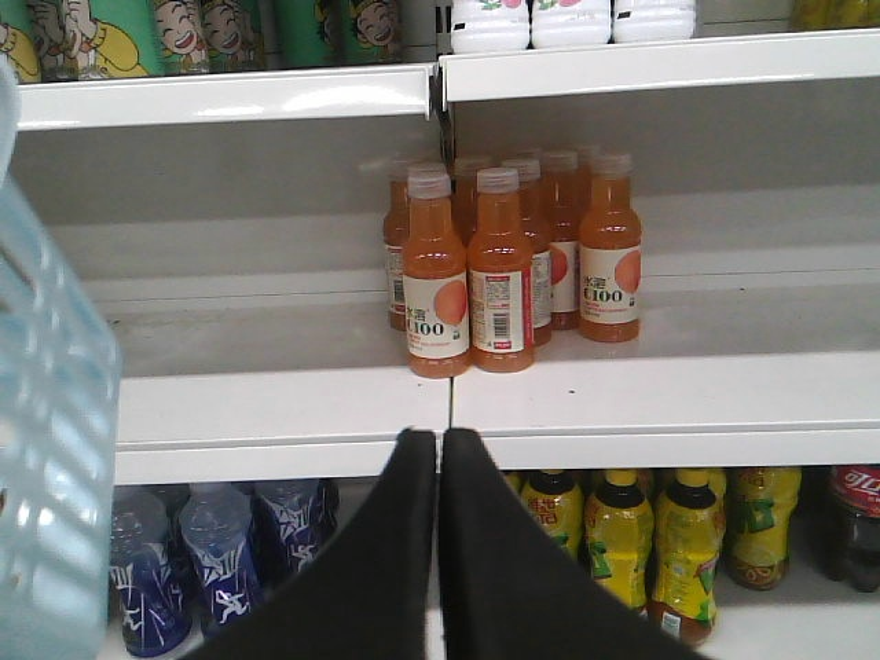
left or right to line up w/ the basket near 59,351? Left, no doubt.
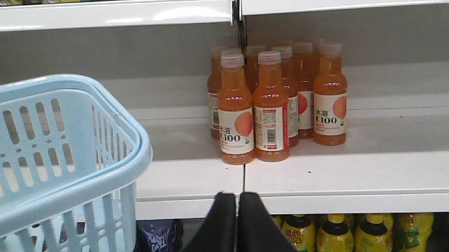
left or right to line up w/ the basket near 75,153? Left, no doubt.
